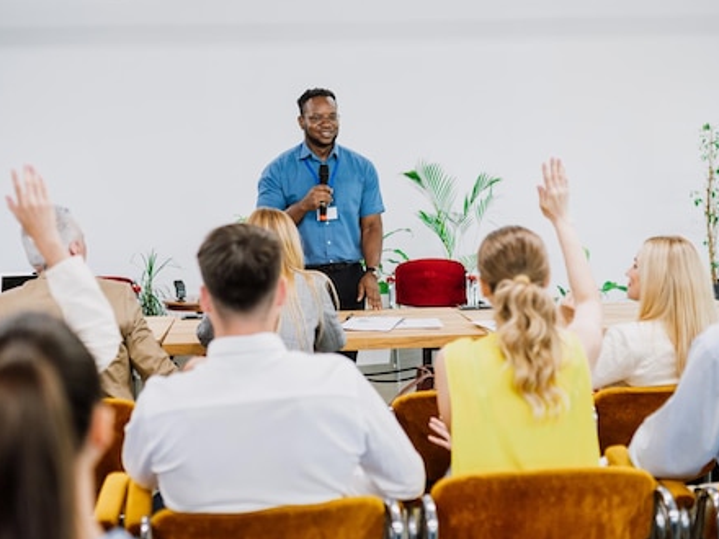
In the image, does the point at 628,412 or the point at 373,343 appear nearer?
the point at 628,412

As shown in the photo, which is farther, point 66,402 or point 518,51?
point 518,51

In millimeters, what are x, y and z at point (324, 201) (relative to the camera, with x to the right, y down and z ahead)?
(-208, -401, 5245)

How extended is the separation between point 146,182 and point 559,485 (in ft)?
20.1

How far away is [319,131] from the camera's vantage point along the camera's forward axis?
5.54 metres

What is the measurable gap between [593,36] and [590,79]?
367 millimetres

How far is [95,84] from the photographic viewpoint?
7.37 meters

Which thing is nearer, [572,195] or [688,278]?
[688,278]

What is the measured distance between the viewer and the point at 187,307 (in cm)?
678

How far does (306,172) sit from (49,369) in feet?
16.1

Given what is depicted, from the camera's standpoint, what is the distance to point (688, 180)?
8.02m

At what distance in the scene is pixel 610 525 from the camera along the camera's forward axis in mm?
2018

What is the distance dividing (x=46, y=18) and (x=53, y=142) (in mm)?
1033

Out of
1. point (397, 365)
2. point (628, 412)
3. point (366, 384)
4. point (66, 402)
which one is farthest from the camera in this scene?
point (397, 365)

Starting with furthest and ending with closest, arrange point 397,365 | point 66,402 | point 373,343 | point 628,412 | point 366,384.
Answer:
1. point 397,365
2. point 373,343
3. point 628,412
4. point 366,384
5. point 66,402

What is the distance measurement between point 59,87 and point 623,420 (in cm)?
598

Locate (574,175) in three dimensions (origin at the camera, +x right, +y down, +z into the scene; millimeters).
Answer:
(1903, -835, 7968)

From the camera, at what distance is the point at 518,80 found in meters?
7.78

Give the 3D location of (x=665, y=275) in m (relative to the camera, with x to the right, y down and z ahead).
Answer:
(0.99, 0.02, 2.93)

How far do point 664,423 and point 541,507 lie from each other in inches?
18.1

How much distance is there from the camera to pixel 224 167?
7548mm

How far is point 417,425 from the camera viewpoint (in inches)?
119

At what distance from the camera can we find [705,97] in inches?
314
